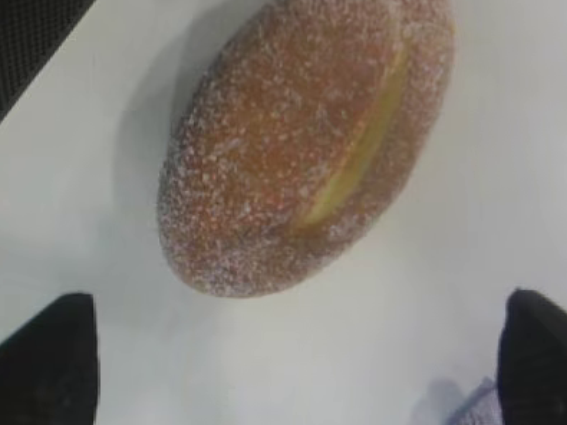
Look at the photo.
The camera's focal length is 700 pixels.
**Depth of point (300, 319) from the viewer? Measure in mm. Tell me briefly.**
Close to 236 millimeters.

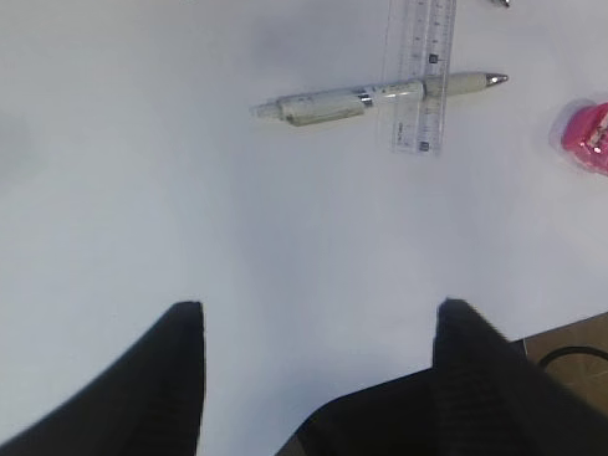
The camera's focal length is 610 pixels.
**Depth of point (387, 322) from the viewer? Measure in mm. Tell me briefly.**
Close to 352 millimeters.

